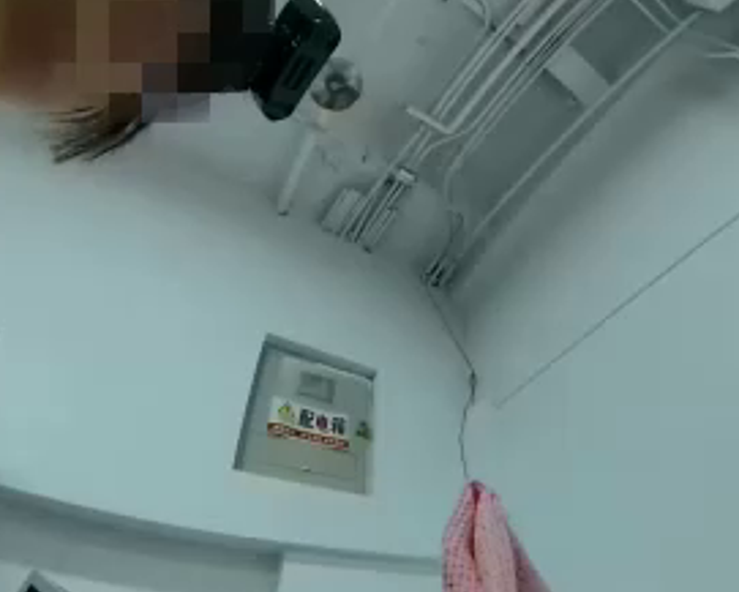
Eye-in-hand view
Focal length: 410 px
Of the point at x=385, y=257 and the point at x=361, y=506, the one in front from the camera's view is the point at x=361, y=506.
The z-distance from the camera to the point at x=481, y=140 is 1.94 metres.
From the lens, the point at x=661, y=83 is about 1.58 metres away.
